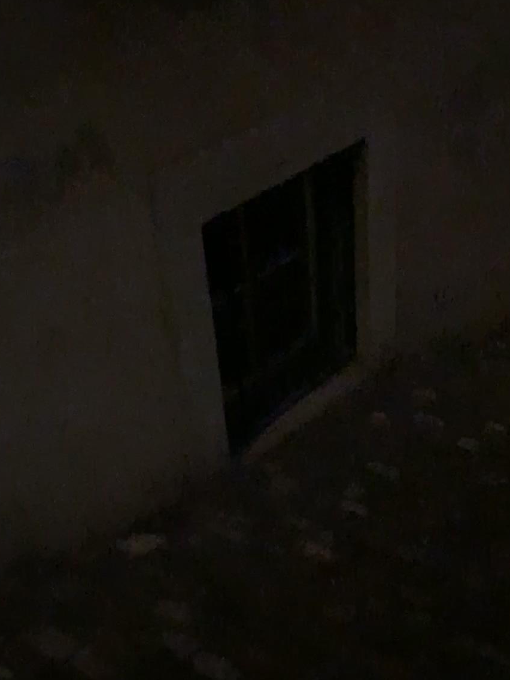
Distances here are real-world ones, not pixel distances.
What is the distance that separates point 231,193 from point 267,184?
162mm

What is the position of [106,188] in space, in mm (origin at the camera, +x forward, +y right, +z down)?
(2031, -317, -321)

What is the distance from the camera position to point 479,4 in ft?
10.2

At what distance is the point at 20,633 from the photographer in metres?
1.91

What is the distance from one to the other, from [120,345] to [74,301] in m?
0.19

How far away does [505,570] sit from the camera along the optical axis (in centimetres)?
220

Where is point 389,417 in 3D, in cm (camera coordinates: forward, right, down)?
(296, 42, 24)

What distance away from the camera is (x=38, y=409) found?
2.00m

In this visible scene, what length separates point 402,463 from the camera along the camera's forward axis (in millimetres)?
2694

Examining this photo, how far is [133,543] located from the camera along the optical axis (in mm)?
2244

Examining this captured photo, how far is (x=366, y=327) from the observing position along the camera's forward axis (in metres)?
3.17

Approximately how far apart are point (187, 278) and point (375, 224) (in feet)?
2.96

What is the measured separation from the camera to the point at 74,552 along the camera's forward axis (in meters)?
2.16

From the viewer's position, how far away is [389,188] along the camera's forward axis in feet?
9.85

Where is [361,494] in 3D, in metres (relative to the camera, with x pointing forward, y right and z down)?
(2.53, 0.29, 0.41)
